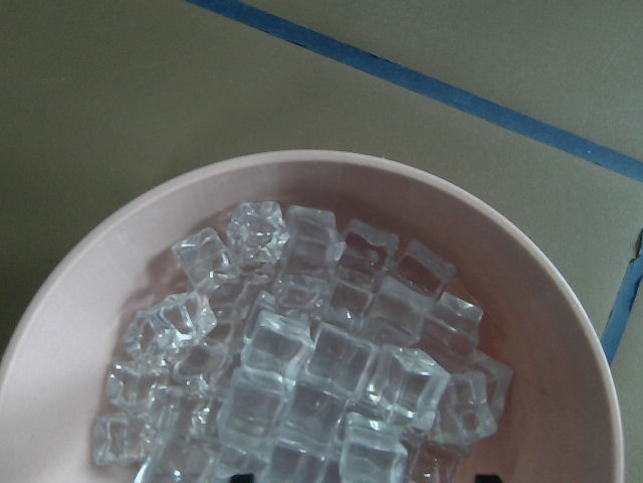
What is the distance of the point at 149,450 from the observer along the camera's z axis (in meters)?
0.19

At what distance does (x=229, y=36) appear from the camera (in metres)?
0.24

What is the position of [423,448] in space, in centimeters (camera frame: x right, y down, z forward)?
(4.3, 8.9, 19.8)

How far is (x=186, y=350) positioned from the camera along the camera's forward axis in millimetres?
193

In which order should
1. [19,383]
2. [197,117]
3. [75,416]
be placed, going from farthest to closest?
1. [197,117]
2. [75,416]
3. [19,383]

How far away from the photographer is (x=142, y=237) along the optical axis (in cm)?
16.5

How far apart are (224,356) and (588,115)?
0.22m

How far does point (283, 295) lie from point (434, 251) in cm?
6.6

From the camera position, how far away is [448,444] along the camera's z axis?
0.19 m

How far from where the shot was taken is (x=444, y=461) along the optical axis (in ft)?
0.67

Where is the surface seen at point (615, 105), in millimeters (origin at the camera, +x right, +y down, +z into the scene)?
(156, -72, 247)

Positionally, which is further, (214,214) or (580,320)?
(214,214)

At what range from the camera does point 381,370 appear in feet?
0.62

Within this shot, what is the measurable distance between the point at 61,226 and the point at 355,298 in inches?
6.22

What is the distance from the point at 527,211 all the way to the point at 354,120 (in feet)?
0.34

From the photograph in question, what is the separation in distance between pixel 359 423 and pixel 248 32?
196mm

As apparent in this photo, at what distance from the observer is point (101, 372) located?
0.632 feet

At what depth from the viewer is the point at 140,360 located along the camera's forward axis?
0.19m

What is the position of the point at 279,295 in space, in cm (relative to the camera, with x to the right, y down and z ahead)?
(-1.8, 2.3, 19.2)

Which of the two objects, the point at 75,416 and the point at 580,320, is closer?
the point at 580,320

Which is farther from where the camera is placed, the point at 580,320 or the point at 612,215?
the point at 612,215

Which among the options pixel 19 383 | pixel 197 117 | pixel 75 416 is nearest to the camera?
pixel 19 383

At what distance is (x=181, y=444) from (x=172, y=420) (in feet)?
0.03
